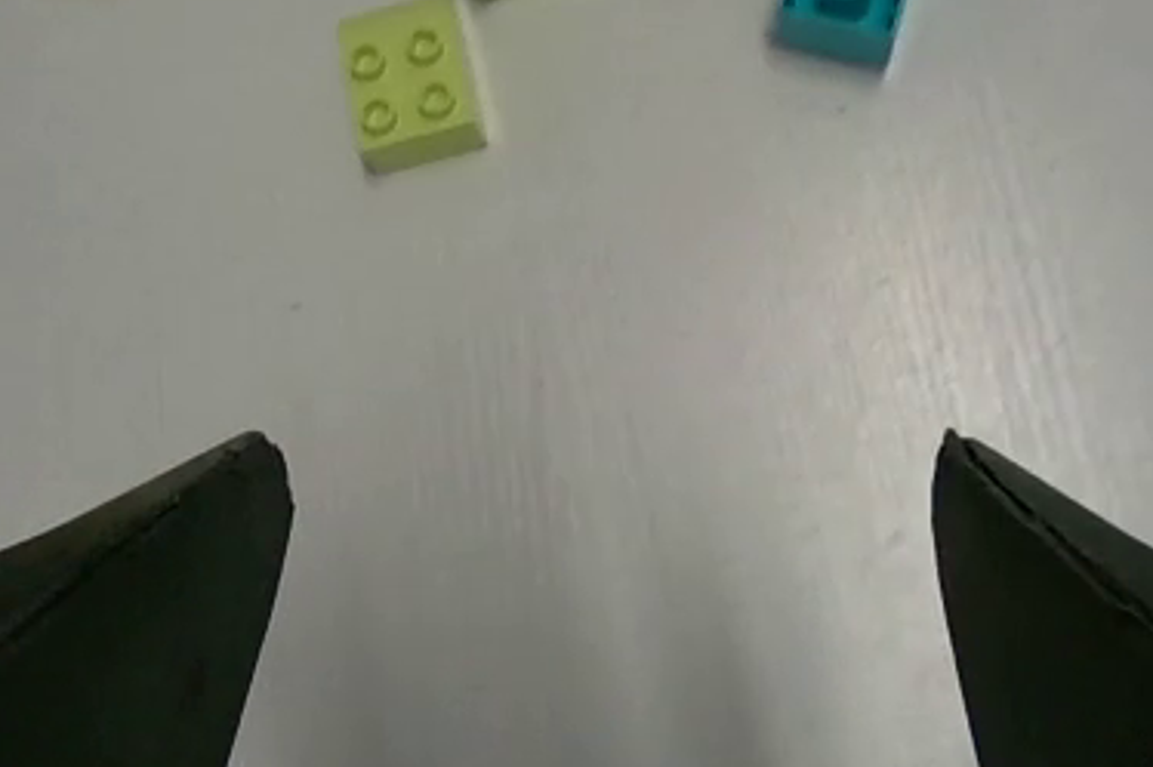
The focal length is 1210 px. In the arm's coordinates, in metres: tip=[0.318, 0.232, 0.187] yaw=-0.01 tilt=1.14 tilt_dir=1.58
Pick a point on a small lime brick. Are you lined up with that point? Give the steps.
Small lime brick: at (408, 75)
Where the gripper would land if it went straight down: (661, 558)
Offset right in the image ≈ -0.068 m
Offset up in the image ≈ 0.126 m
Image right, in the arm's axes = (cos(yaw), sin(yaw)) = (cos(-0.01), sin(-0.01)) = (1.000, -0.010)
Image up, in the arm's axes = (-sin(yaw), cos(yaw)) = (0.010, 1.000)
Move = offset right × image right + offset up × image up = -0.068 × (1.000, -0.010) + 0.126 × (0.010, 1.000) = (-0.067, 0.127) m
Target = tip + move = (0.318, 0.232) + (-0.067, 0.127) = (0.251, 0.359) m
Distance to move = √((-0.067)² + 0.127²) = 0.144 m
Lined up (within 0.02 m)? 0.144 ≥ 0.02, so no
